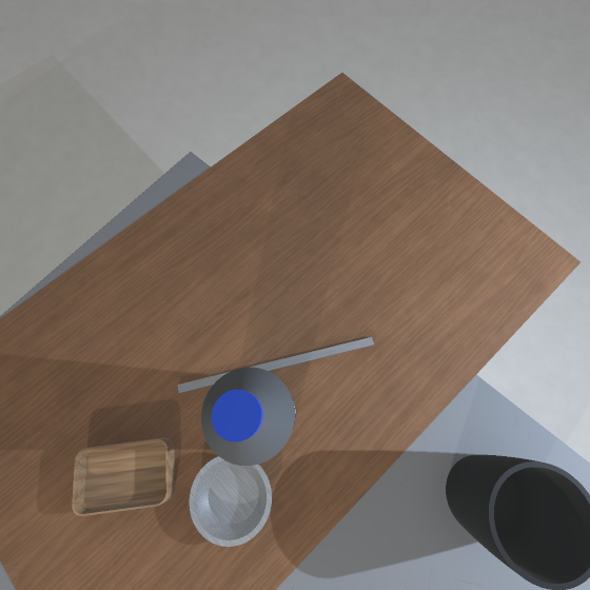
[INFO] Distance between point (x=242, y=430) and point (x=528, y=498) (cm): 30.2
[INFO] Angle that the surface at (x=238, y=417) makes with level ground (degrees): 0
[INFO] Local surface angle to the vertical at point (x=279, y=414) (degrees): 32
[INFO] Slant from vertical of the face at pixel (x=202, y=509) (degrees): 32
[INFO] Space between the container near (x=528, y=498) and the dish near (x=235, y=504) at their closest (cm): 16.9
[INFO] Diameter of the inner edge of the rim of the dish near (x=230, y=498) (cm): 6.8
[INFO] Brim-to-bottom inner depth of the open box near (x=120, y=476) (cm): 1.7
